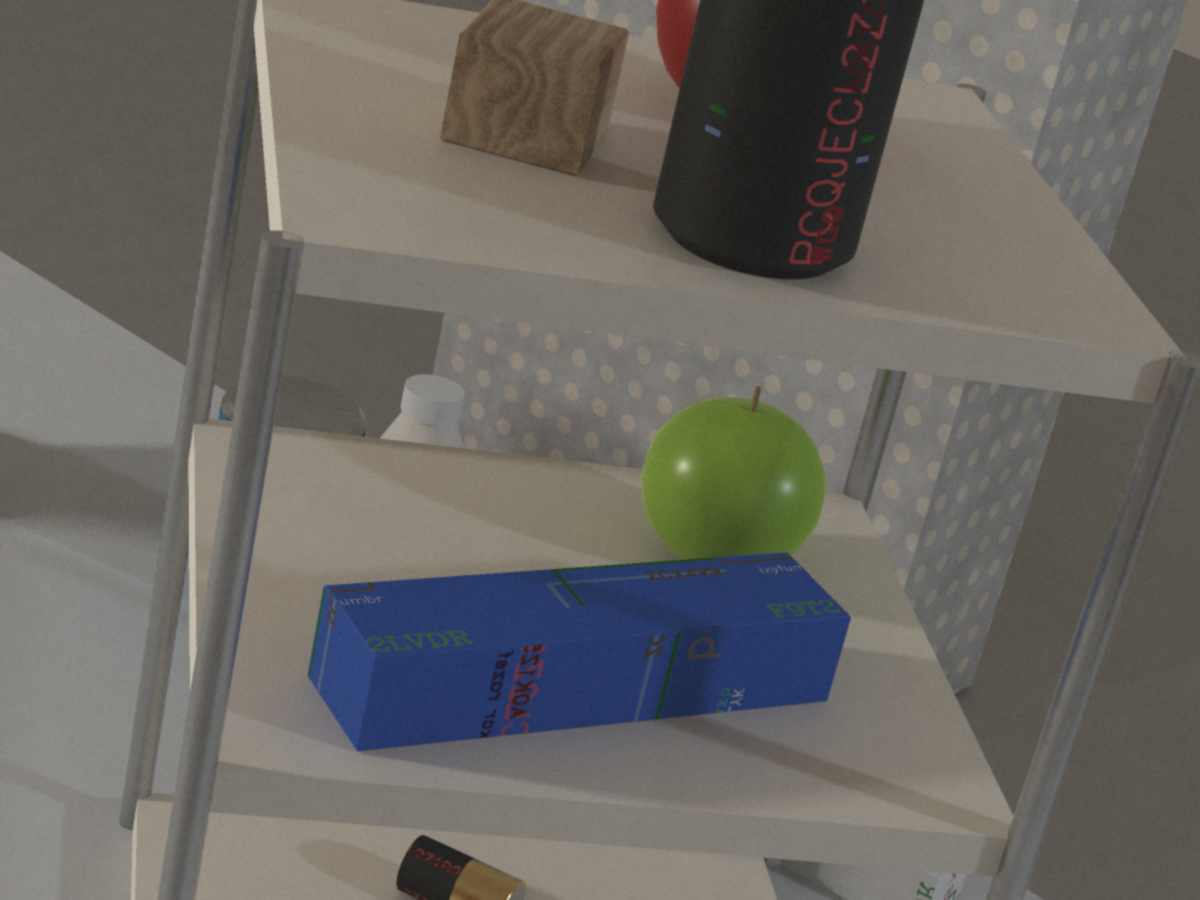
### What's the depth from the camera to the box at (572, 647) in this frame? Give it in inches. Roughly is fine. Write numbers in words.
thirty-four inches

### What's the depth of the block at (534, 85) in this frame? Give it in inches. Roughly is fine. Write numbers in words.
thirty-two inches

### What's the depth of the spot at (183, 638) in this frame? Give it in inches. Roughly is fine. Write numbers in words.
fifty inches

